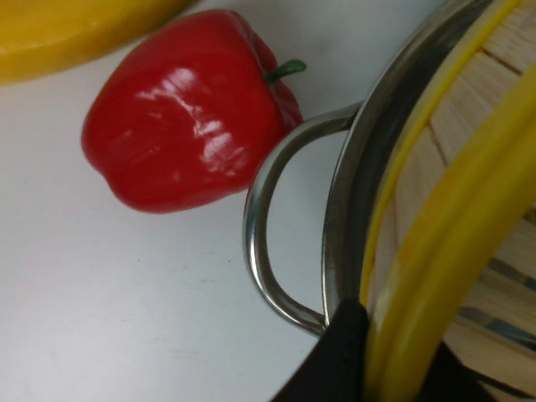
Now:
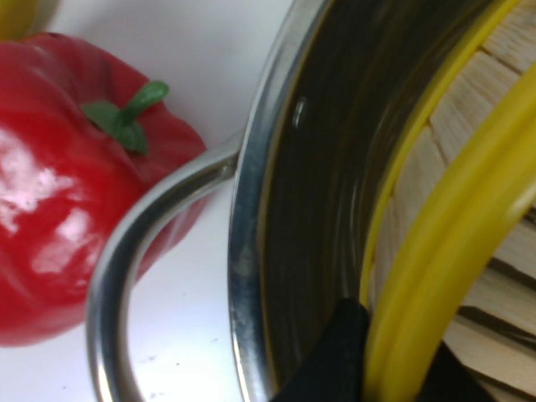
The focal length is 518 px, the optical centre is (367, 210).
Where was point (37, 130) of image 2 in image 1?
[239, 71]
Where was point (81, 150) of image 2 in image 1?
[258, 92]
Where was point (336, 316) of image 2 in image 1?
on the gripper
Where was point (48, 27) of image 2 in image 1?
[212, 0]
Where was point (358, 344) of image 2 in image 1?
on the gripper
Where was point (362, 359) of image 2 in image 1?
on the gripper
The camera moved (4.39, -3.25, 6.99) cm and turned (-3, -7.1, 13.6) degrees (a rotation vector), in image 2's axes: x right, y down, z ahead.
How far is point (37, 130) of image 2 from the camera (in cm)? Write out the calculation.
In image 1: (239, 71)
Lens distortion: small
Corrected for the turn = (239, 71) rotated by (3, 7.1, -13.6) degrees = (272, 72)
Shift in x = 272 − 37 = 235 px
Pixels from centre = 272 − 367 = -95 px
Depth = (focal length × move right − pixels from centre × move ahead) ÷ shift = (518 × 4.39 − (-95) × 6.99) ÷ 235 = (2274.02 − (-664.05)) ÷ 235 = 2938.07 ÷ 235 = 12.5 cm
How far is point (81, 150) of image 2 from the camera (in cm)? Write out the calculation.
In image 1: (258, 92)
Lens distortion: small
Corrected for the turn = (258, 92) rotated by (3, 7.1, -13.6) degrees = (295, 87)
Shift in x = 295 − 81 = 214 px
Pixels from centre = 295 − 367 = -72 px
Depth = (focal length × move right − pixels from centre × move ahead) ÷ shift = (518 × 4.39 − (-72) × 6.99) ÷ 214 = (2274.02 − (-503.28)) ÷ 214 = 2777.3 ÷ 214 = 13.0 cm
